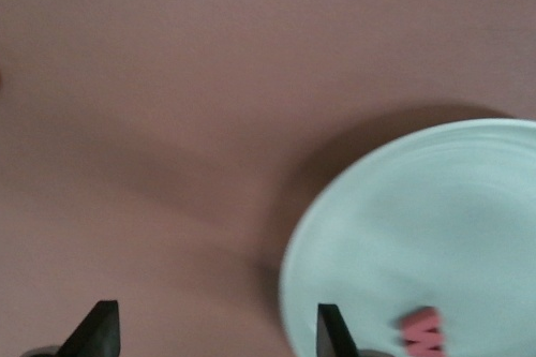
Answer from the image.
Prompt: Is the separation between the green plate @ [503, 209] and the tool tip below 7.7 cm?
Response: nope

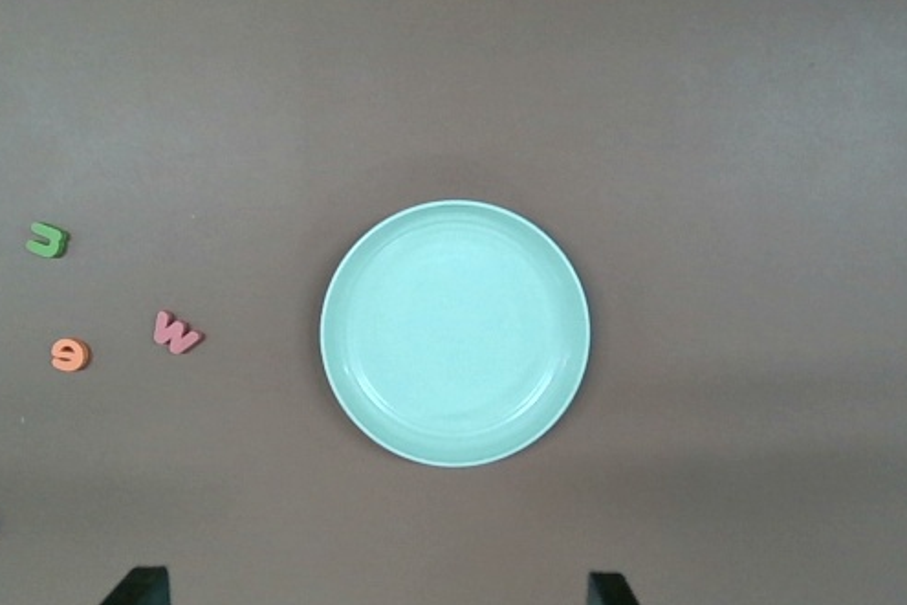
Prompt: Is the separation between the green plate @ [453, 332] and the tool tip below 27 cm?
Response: nope

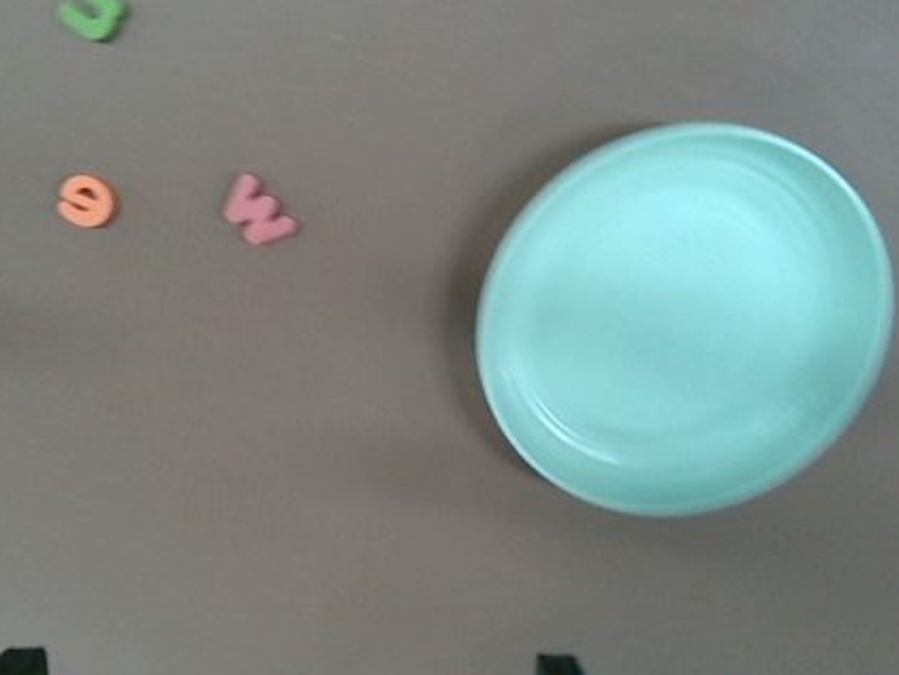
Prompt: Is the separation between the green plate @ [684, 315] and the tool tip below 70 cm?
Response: yep

